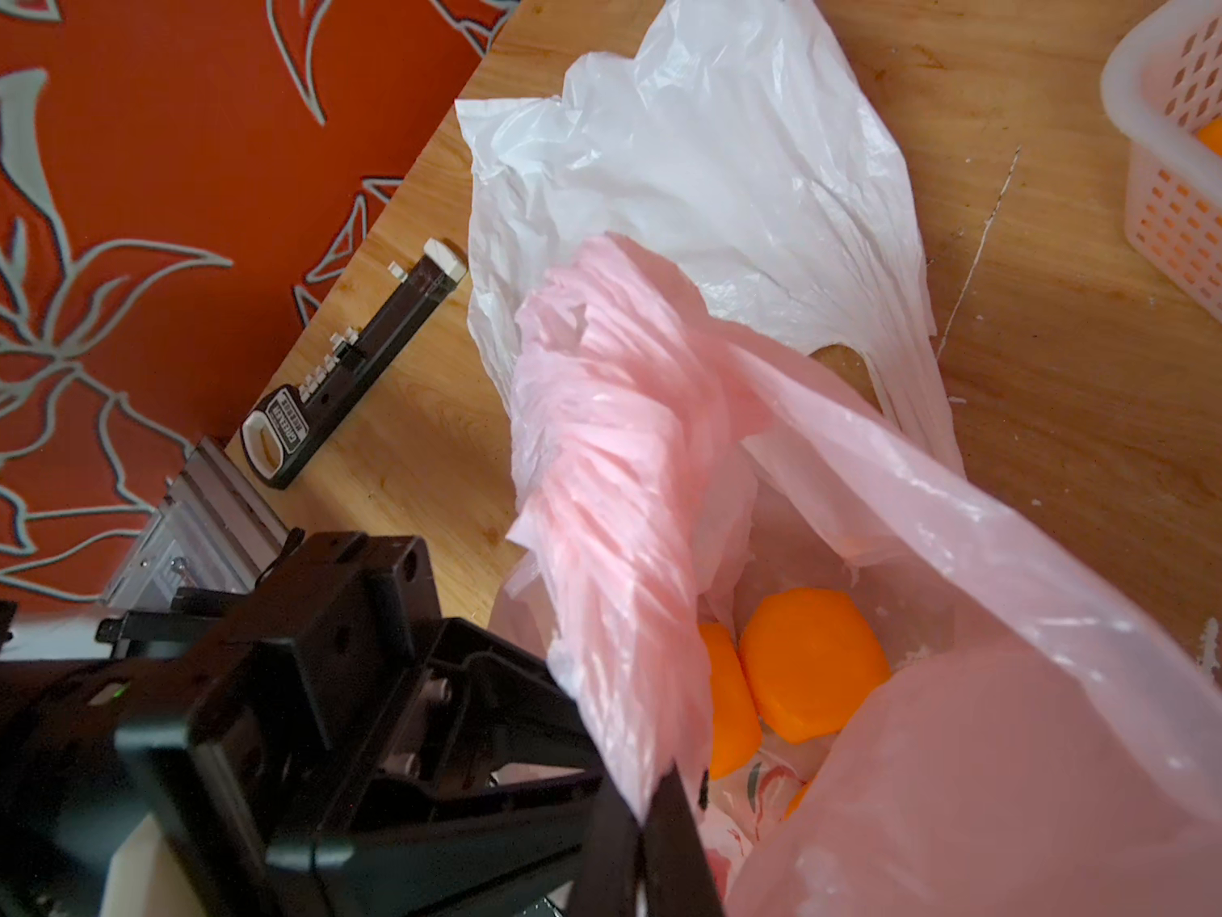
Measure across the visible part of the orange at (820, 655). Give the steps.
True size ≈ 6.8 cm
Edge pixels: (750, 688), (871, 632)
Size in the image = √((871 − 750)² + (688 − 632)²) = 133 px
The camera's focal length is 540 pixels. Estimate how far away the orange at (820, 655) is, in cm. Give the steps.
Depth = focal length × true size / size in the image = 540 × 6.8 / 133 = 27.6 cm
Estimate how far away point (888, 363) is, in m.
0.320
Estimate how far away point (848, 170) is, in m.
0.340
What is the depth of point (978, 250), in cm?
34.7
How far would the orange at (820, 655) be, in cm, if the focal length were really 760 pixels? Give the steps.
Depth = focal length × true size / size in the image = 760 × 6.8 / 133 = 38.9 cm
